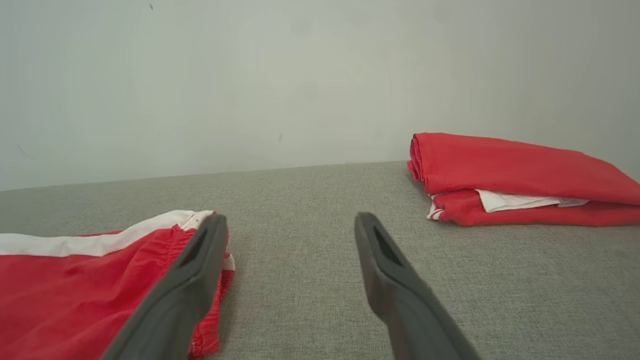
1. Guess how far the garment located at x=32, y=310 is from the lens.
0.206 meters
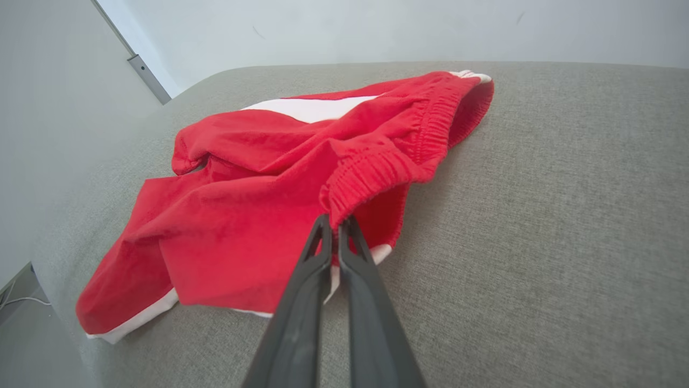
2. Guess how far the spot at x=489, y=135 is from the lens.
0.198 meters
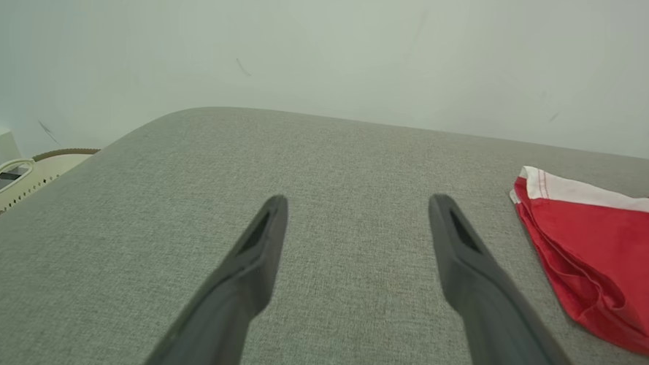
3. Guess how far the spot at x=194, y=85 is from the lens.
0.649 meters
